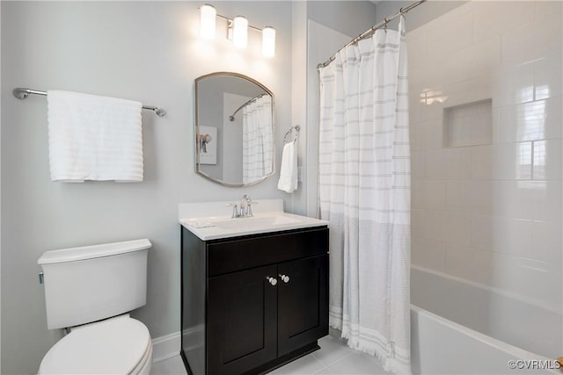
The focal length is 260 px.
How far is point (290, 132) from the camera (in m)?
2.097
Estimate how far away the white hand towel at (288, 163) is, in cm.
196.0
